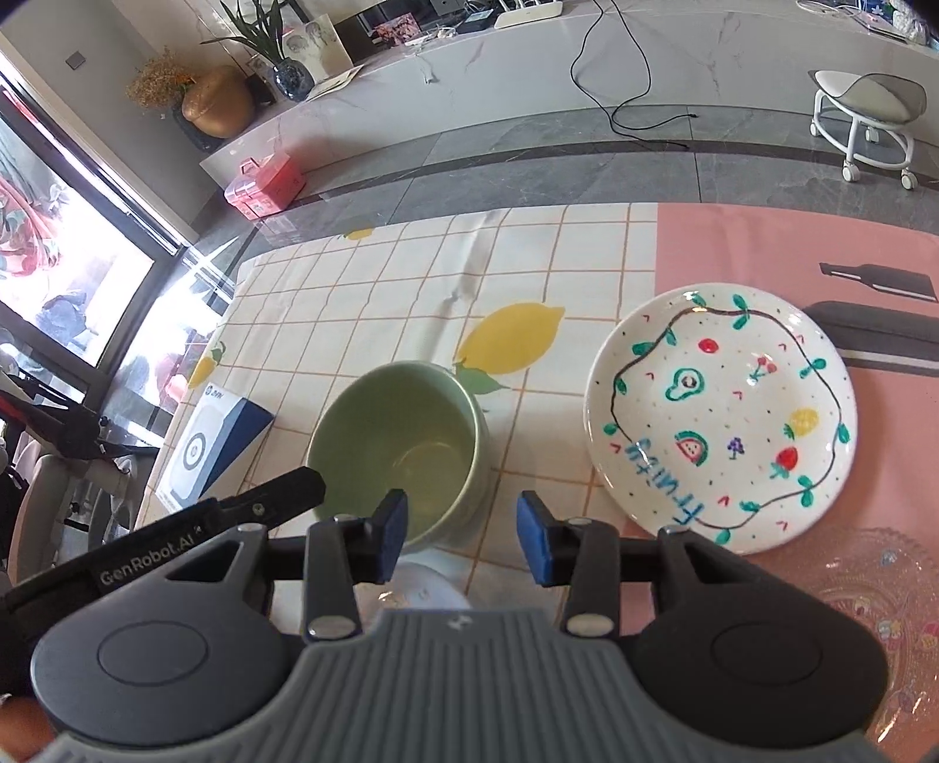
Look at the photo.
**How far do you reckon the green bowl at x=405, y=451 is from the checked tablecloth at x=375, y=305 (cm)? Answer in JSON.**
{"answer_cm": 13.6}

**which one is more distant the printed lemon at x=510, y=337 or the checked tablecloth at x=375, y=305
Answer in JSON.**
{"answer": "checked tablecloth"}

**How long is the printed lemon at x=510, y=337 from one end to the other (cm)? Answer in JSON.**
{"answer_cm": 6.8}

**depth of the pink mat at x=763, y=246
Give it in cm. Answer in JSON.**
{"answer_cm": 21.4}

